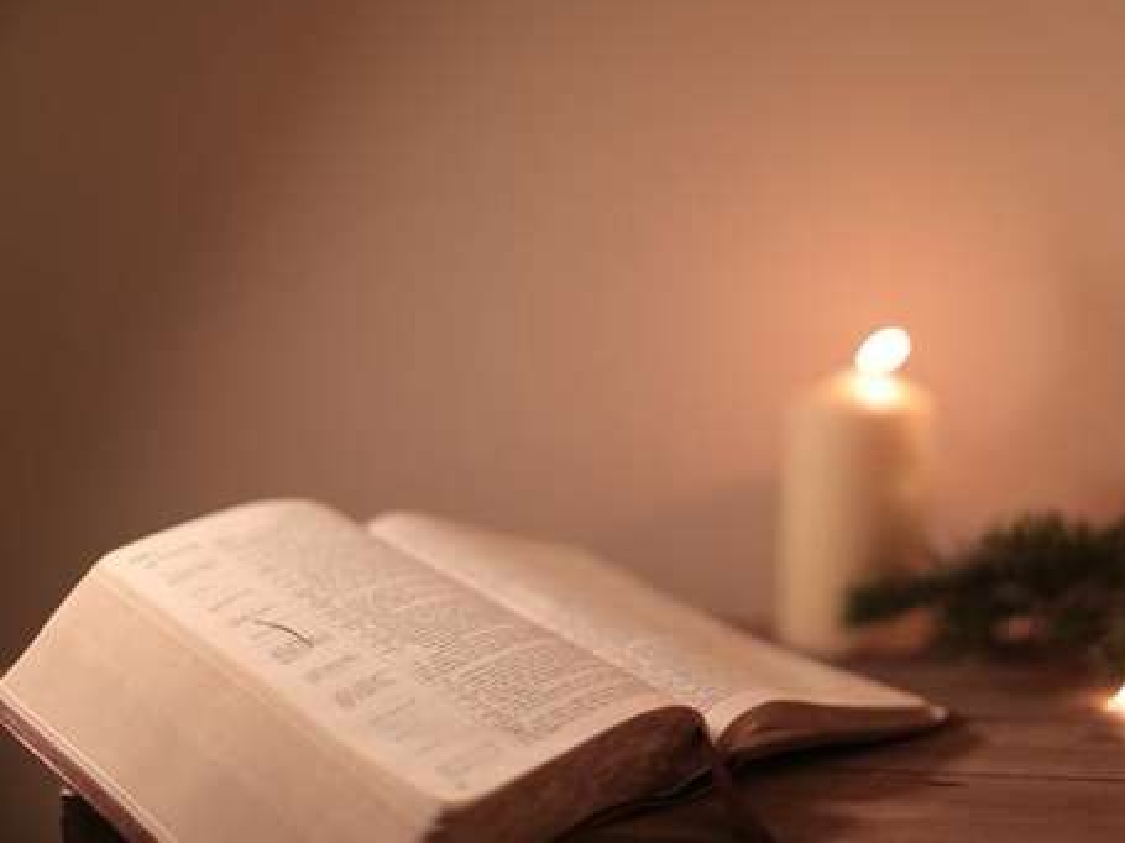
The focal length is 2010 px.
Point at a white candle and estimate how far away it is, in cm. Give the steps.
Position in the image: (851, 493)
Endpoints: (812, 651), (891, 327)
Span in pixels = √((891 − 812)² + (651 − 327)²) = 333 px
Actual span ≈ 14.6 cm
Distance from the camera = focal length × actual span ÷ span in pixels = 2010 × 14.6 ÷ 333 = 88.1 cm
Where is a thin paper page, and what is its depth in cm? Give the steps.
Position in the image: (631, 624)
Endpoints: (379, 520), (923, 708)
Span in pixels = √((923 − 379)² + (708 − 520)²) = 576 px
Actual span ≈ 22.5 cm
Distance from the camera = focal length × actual span ÷ span in pixels = 2010 × 22.5 ÷ 576 = 78.5 cm
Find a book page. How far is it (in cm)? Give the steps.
Position in the image: (379, 646)
Endpoints: (127, 547), (671, 705)
Span in pixels = √((671 − 127)² + (705 − 547)²) = 566 px
Actual span ≈ 19.5 cm
Distance from the camera = focal length × actual span ÷ span in pixels = 2010 × 19.5 ÷ 566 = 69.2 cm
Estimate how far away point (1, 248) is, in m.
0.981
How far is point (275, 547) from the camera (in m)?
0.756
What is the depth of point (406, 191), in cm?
97.7
